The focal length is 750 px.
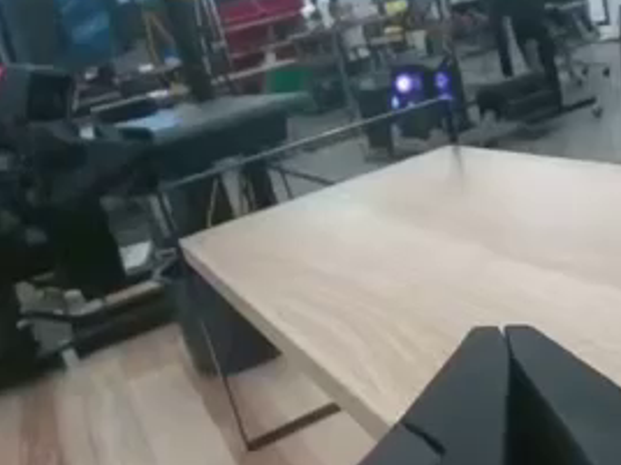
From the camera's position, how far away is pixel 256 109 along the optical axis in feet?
4.214

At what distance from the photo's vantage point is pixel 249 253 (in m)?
0.410

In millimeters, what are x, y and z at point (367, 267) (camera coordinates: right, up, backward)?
(26, -15, -331)

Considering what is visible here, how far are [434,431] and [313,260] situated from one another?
29.8 cm

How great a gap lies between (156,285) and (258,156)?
0.463m

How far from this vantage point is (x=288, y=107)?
1.317 m

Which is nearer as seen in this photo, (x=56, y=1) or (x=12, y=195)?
(x=12, y=195)

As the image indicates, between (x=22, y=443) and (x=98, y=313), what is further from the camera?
(x=98, y=313)

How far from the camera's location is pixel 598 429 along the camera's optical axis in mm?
69

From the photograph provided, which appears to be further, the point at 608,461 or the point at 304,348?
the point at 304,348

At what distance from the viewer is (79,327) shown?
801 millimetres

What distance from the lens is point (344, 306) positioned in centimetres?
29.5

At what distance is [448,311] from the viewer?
0.260 meters

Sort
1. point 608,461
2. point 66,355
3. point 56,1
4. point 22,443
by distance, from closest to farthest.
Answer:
point 608,461
point 22,443
point 66,355
point 56,1

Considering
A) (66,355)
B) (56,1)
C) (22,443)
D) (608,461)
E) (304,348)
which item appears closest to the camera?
(608,461)

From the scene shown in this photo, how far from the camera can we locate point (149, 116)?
1.502 meters

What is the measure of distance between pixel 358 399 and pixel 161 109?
59.62 inches

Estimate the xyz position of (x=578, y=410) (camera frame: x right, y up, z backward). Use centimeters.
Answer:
(2.7, -1.8, -7.3)

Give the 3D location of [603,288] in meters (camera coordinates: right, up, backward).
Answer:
(0.099, -0.019, -0.241)

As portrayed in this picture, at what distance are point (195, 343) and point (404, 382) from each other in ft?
1.470

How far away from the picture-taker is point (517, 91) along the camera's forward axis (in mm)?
4542

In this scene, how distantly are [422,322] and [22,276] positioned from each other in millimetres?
575

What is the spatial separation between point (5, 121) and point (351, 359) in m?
0.495
